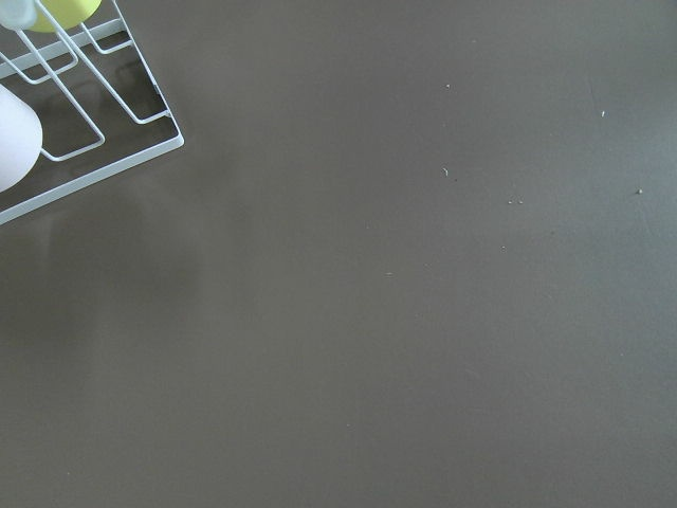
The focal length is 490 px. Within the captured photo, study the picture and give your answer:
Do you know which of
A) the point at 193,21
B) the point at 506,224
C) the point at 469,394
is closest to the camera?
the point at 469,394

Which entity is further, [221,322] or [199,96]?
[199,96]

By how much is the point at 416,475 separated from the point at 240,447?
13.0 centimetres

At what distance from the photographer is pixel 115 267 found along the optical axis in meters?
0.39

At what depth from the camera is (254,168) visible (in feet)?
1.37

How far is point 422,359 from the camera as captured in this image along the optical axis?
0.38 m

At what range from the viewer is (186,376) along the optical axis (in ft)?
1.21

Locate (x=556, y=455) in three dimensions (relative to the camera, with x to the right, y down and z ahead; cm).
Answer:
(16.5, 15.1, 37.2)

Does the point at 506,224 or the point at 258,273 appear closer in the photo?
the point at 258,273

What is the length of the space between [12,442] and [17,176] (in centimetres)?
18.9

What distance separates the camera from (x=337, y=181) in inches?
16.51

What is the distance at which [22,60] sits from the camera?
41.8cm

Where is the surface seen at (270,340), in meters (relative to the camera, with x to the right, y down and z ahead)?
(-0.053, 0.064, 0.379)

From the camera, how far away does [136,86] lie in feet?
1.40

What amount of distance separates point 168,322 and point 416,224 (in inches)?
8.40

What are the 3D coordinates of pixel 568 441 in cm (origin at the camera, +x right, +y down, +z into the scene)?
(17.6, 14.2, 37.6)

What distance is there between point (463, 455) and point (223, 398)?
0.18 meters

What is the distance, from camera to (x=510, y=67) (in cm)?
46.4

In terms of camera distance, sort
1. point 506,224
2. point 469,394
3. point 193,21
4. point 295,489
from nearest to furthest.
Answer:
point 295,489 < point 469,394 < point 506,224 < point 193,21

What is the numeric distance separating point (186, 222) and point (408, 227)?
0.599 feet

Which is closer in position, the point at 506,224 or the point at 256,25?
the point at 506,224

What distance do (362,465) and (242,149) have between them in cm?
27.0

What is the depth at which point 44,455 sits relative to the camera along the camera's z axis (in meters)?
0.35
